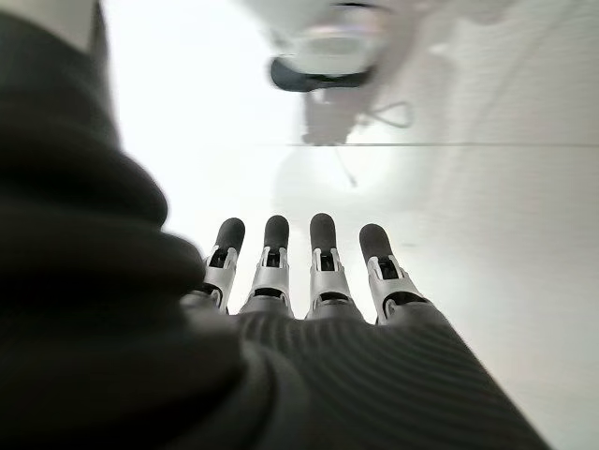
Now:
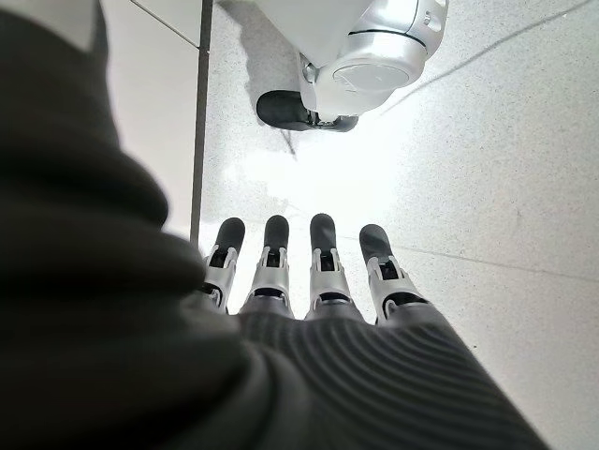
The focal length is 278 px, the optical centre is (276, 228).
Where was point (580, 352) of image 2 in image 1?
[552, 229]
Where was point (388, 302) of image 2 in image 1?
on the gripper
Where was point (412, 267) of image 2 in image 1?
[332, 159]
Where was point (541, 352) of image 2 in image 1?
[500, 235]
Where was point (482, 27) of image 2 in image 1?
out of view
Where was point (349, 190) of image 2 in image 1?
[252, 88]
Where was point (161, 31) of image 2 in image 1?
out of view
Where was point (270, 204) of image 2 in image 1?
[183, 121]
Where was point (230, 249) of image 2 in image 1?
on the gripper
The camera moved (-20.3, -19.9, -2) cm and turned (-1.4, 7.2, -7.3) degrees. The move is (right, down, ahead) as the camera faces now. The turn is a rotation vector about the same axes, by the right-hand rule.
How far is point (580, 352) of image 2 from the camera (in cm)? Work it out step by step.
In image 1: (552, 229)
Lens distortion: too large to triangulate
Estimated depth ≈ 52.5 cm
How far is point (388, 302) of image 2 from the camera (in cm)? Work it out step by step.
In image 1: it moves with the camera, so can't triangulate
Estimated depth ≈ 8.8 cm
